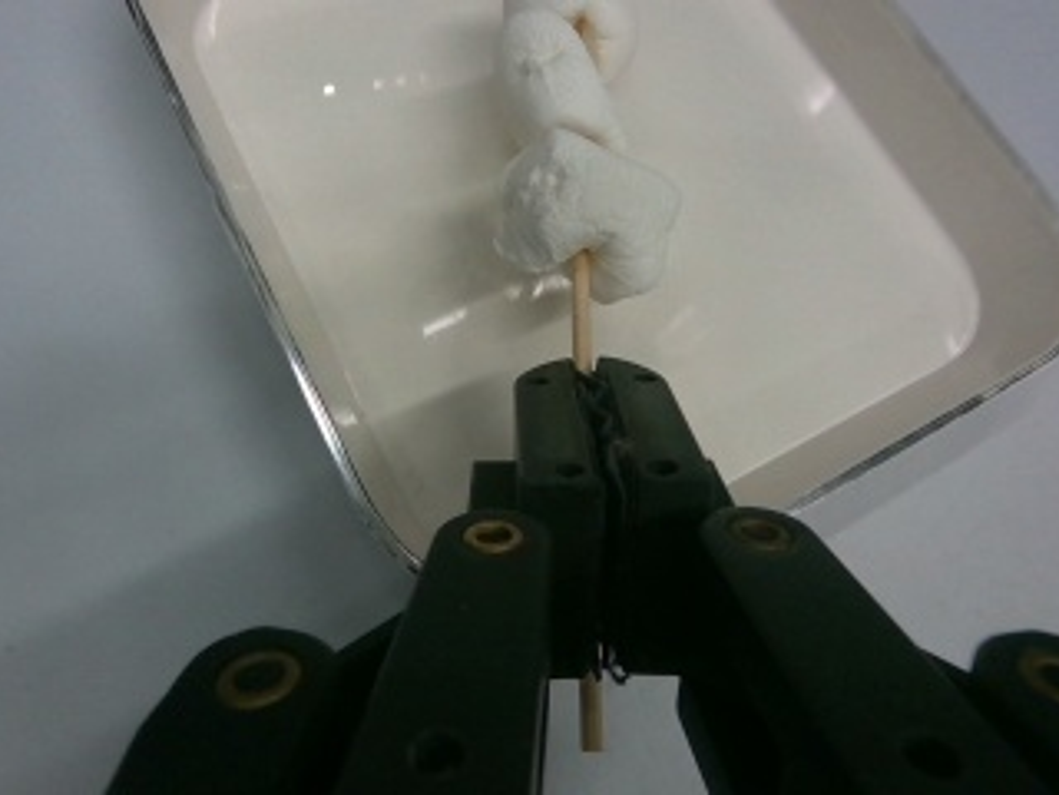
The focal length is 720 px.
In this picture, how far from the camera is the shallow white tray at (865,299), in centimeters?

About 15.0 centimeters from the camera.

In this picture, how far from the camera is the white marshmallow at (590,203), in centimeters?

About 9.3 centimeters from the camera.

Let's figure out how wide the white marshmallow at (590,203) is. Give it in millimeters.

I'd put it at 15 millimeters.

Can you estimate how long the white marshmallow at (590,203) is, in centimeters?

Around 2.4 centimeters, longest side.

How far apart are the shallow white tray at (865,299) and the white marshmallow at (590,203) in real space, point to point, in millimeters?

About 86 millimeters.

